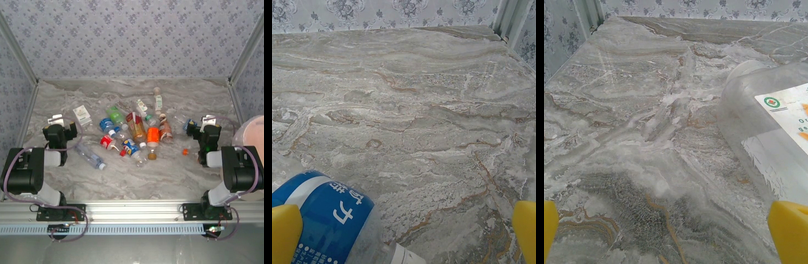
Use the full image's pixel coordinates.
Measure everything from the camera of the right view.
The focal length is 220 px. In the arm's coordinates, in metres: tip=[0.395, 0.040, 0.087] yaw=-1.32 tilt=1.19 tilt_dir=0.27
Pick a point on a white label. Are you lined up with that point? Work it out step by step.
White label: at (788, 127)
Where the gripper would land if lowered vertically: (667, 253)
Gap right in the image ≈ 0.081 m
Gap up in the image ≈ 0.059 m
Image right, in the arm's axes = (cos(yaw), sin(yaw)) = (cos(-1.32), sin(-1.32)) = (0.248, -0.969)
Image up, in the arm's axes = (-sin(yaw), cos(yaw)) = (0.969, 0.248)
Move = gap right × image right + gap up × image up = 0.081 × (0.248, -0.969) + 0.059 × (0.969, 0.248) = (0.077, -0.064) m
Target = tip + move = (0.395, 0.040) + (0.077, -0.064) = (0.472, -0.024) m
Distance to move = √(0.077² + (-0.064)²) = 0.100 m
Lined up (within 0.02 m)? 0.100 ≥ 0.02, so no
